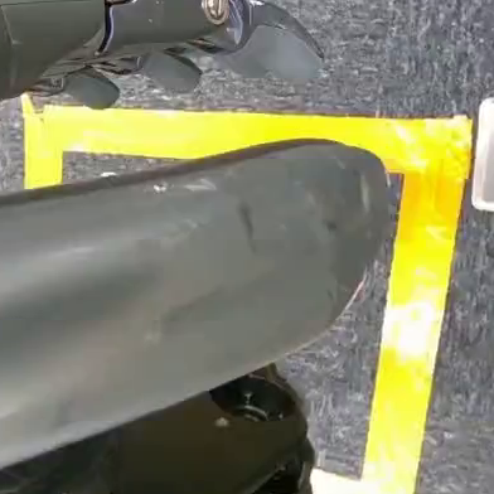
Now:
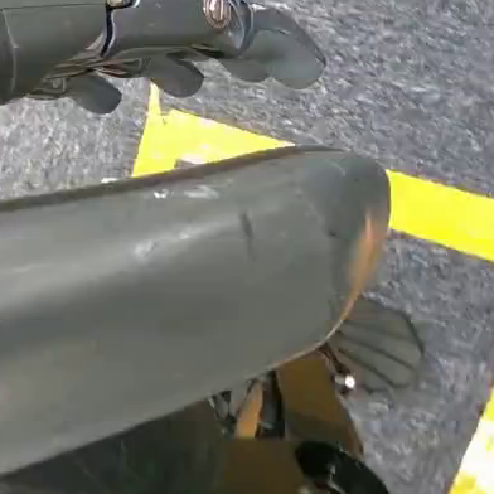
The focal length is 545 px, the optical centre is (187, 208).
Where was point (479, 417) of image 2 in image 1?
[384, 306]
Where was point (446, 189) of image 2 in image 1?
[308, 118]
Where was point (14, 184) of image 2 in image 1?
out of view
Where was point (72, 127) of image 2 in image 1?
out of view
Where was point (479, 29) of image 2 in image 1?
out of view
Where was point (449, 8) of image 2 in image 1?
out of view
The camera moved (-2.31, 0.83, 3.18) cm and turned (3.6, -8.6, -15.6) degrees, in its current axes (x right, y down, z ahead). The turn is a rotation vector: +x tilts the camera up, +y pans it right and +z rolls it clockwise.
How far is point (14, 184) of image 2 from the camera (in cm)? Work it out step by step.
Same point in image 1: out of view, so can't triangulate
Depth ≈ 91.0 cm
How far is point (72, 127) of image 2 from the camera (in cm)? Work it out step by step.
Same point in image 1: out of view, so can't triangulate
Depth ≈ 84.5 cm
